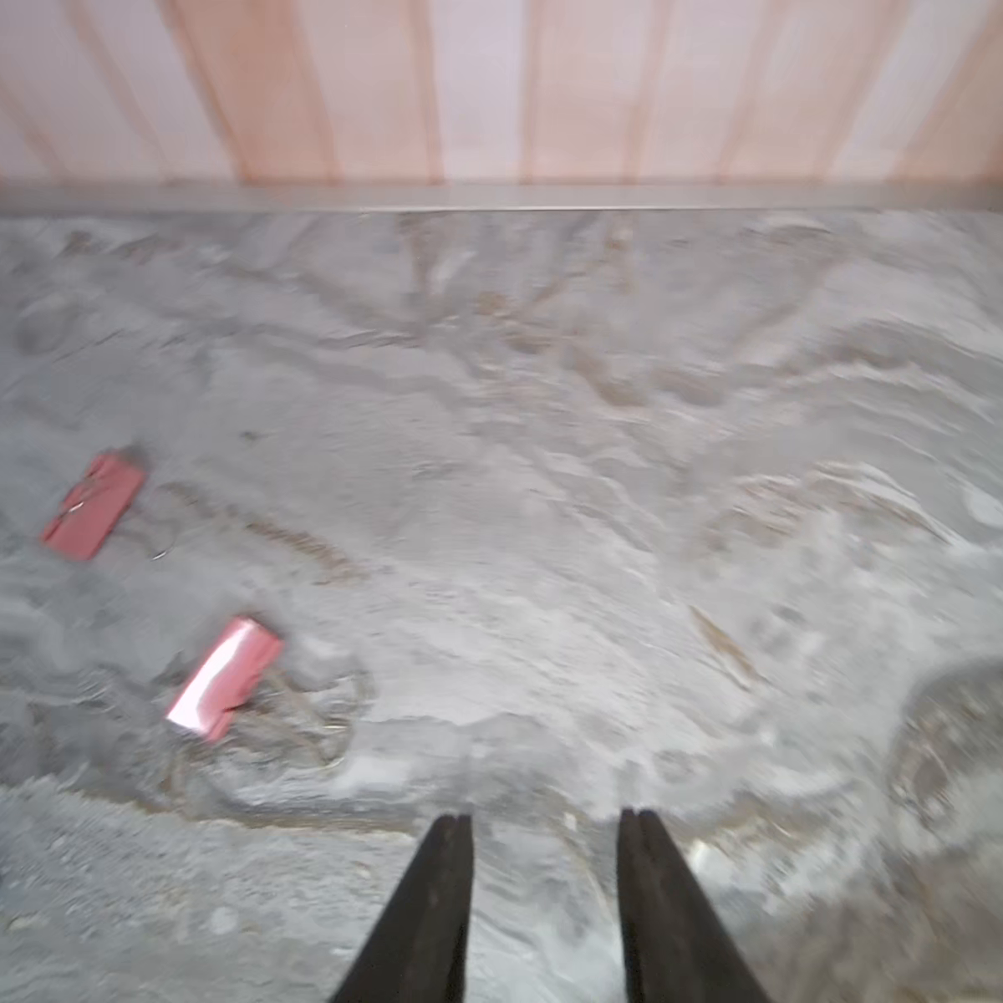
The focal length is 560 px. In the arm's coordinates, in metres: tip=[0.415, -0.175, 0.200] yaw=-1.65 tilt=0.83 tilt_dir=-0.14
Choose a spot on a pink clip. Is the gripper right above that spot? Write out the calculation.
Pink clip: at (221, 684)
Spot straight below the gripper: (520, 770)
Gap right in the picture ~ -0.140 m
Gap up in the picture ~ 0.036 m
Picture right, in the arm's axes = (cos(yaw), sin(yaw)) = (cos(-1.65), sin(-1.65)) = (-0.079, -0.997)
Picture up, in the arm's axes = (-sin(yaw), cos(yaw)) = (0.997, -0.079)
Move = gap right * picture right + gap up * picture up = -0.140 * (-0.079, -0.997) + 0.036 * (0.997, -0.079) = (0.047, 0.137) m
Target = tip + move = (0.415, -0.175) + (0.047, 0.137) = (0.462, -0.038) m
Length of the move = sqrt(0.047**2 + 0.137**2) = 0.145 m
Lined up (within 0.02 m)? 0.145 >= 0.02, so no
